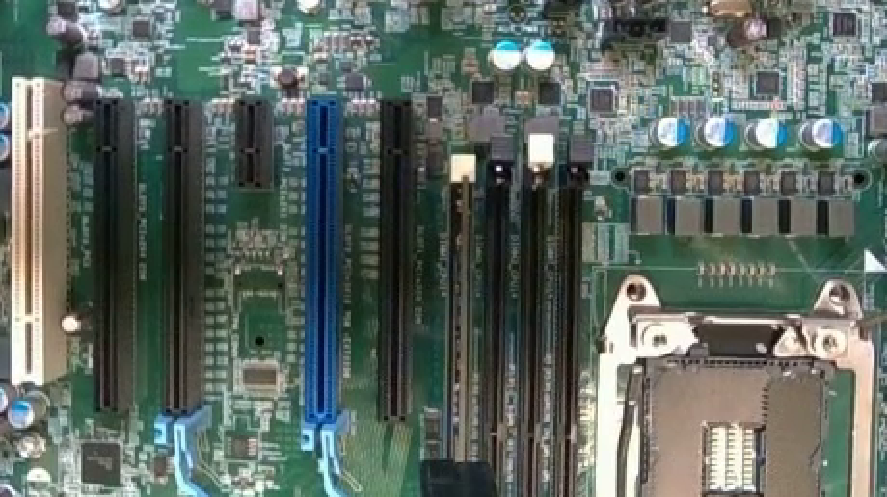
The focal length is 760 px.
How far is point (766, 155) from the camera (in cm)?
21.3
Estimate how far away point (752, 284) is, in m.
0.214
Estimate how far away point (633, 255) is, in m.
0.215
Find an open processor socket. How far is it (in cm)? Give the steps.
Pixel: (735, 440)
Edges: (594, 439), (870, 447)
Apparent span = √((870 − 594)² + (447 − 439)²) = 276 px
Physical span ≈ 7.7 cm
Depth = focal length × physical span / apparent span = 760 × 7.7 / 276 = 21.2 cm
